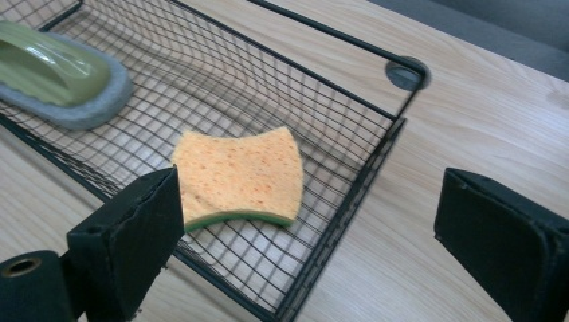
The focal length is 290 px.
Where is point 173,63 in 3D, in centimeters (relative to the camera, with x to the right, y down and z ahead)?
(-11.4, -10.1, 30.1)

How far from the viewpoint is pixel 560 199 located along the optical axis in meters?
0.25

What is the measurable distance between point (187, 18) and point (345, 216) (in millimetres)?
285

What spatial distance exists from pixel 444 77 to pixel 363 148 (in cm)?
13.4

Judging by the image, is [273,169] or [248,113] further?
[248,113]

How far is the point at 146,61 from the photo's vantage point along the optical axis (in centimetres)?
30.2

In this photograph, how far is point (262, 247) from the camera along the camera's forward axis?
22.1 centimetres

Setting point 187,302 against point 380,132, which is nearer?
point 187,302

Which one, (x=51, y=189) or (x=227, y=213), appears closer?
(x=227, y=213)

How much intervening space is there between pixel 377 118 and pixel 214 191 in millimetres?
168

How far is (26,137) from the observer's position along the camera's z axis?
0.541ft

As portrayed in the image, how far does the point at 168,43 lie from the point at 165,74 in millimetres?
45

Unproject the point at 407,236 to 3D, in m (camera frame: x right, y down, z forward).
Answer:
(0.097, 0.060, 0.229)

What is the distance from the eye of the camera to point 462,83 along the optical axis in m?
0.30

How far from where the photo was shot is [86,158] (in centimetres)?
24.8

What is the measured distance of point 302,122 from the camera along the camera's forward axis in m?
0.27

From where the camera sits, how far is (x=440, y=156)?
10.39 inches

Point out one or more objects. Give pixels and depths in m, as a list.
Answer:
- green handle (48, 70): 0.239 m
- orange sponge (238, 176): 0.215 m
